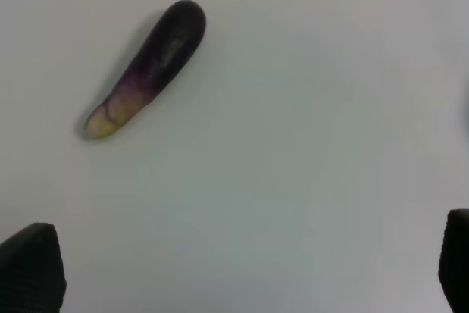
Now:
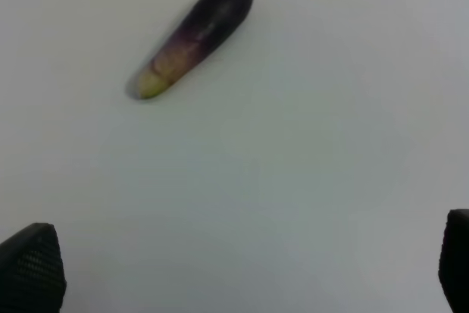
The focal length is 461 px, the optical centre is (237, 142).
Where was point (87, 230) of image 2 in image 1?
hidden
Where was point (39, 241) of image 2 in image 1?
on the gripper
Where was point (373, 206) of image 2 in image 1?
[315, 234]
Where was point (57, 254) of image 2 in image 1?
on the gripper
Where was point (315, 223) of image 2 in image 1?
[262, 255]
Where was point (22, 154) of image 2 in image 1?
out of view
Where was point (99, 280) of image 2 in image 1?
out of view
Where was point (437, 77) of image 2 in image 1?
[376, 96]
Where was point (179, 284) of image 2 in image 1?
out of view
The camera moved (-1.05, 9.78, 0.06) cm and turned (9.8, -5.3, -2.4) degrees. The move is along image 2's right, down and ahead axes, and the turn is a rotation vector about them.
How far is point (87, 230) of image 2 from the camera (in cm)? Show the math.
Same point in image 1: hidden, so can't triangulate
Depth by eye ≈ 35.7 cm
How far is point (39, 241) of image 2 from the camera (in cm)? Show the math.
Same point in image 1: it moves with the camera, so can't triangulate
Depth by eye ≈ 10.8 cm
